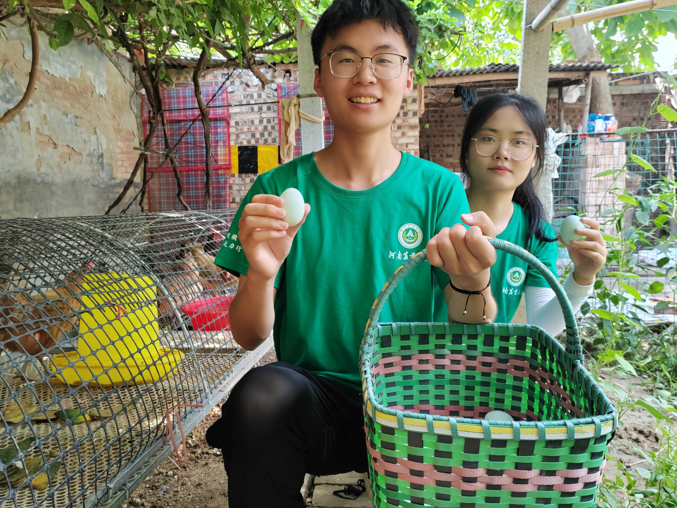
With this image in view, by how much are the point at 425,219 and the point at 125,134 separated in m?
7.44

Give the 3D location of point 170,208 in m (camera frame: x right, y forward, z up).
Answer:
(-2.92, 8.56, 0.78)

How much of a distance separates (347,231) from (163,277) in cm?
150

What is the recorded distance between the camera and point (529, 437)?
2.51 ft

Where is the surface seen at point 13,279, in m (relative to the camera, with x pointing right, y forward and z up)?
(-1.28, 1.94, -0.10)

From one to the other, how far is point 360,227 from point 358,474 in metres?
1.17

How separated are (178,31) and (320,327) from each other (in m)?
2.37

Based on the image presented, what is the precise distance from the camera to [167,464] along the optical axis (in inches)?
101

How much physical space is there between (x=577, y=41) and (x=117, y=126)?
808 centimetres

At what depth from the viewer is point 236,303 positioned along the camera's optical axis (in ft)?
4.42

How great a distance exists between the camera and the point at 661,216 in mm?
3312

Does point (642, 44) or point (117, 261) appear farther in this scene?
point (642, 44)

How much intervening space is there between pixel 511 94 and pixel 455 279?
1081mm

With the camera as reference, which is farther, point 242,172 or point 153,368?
point 242,172

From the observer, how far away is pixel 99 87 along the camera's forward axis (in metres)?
7.04

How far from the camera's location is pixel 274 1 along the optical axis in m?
3.92

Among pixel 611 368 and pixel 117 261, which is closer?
pixel 117 261

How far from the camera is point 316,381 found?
1.35m

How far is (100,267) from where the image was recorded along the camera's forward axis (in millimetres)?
2194

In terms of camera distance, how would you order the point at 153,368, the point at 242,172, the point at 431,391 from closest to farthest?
the point at 431,391 < the point at 153,368 < the point at 242,172

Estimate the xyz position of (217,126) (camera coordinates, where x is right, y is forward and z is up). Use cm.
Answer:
(-200, 820, 210)

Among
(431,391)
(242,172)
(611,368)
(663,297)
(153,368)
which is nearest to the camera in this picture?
(431,391)

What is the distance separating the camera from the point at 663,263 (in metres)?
3.54
